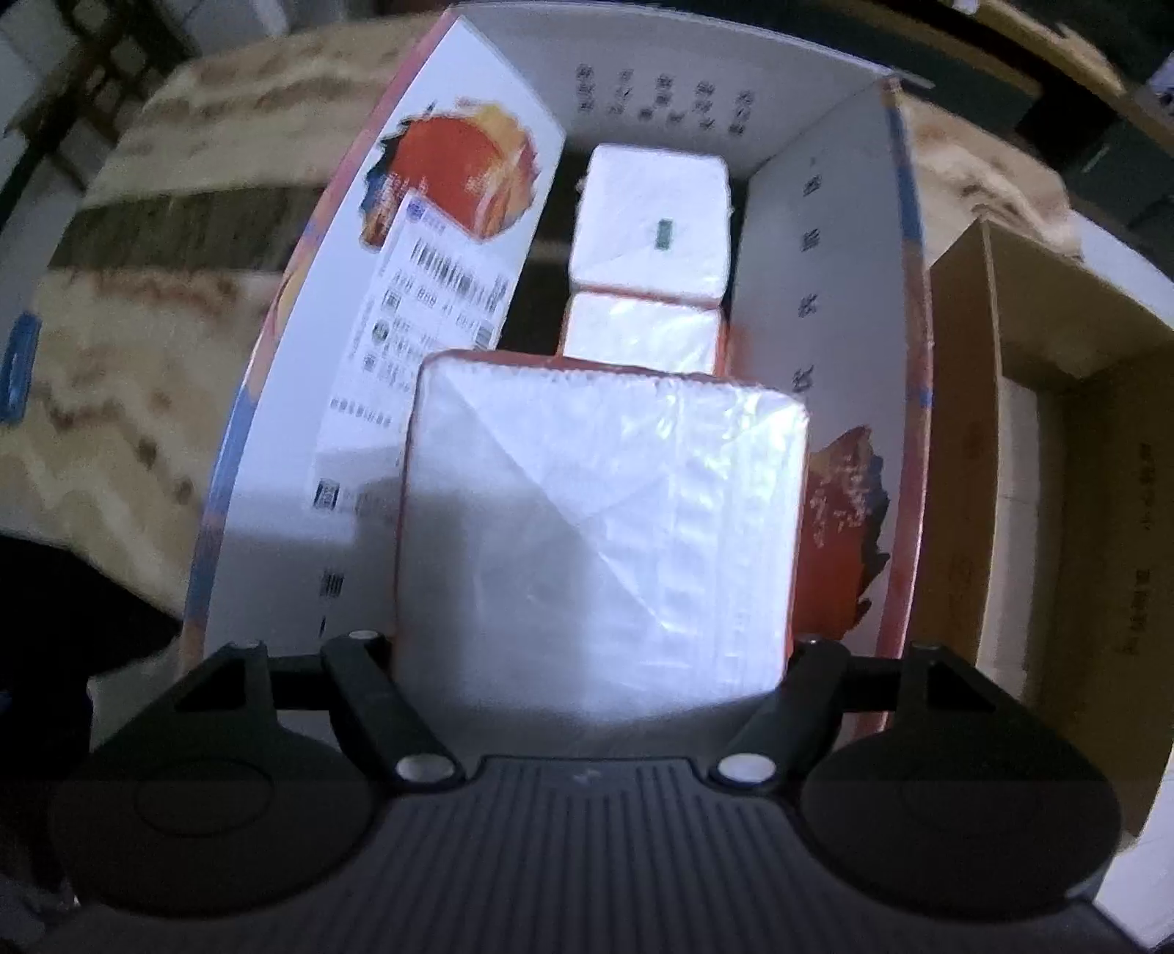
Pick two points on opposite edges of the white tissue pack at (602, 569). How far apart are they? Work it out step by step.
True size ≈ 6.6 cm
Opposite edges: (398, 553), (791, 585)
Apparent size = √((791 − 398)² + (585 − 553)²) = 394 px
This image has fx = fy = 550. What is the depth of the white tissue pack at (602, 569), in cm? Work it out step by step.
Distance = focal length × true size / apparent size = 550 × 6.6 / 394 = 9.2 cm
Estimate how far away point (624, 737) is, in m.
0.085
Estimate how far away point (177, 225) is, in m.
0.427
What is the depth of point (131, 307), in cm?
41.1
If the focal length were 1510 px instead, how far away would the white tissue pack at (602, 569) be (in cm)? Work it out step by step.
Distance = focal length × true size / apparent size = 1510 × 6.6 / 394 = 25.3 cm
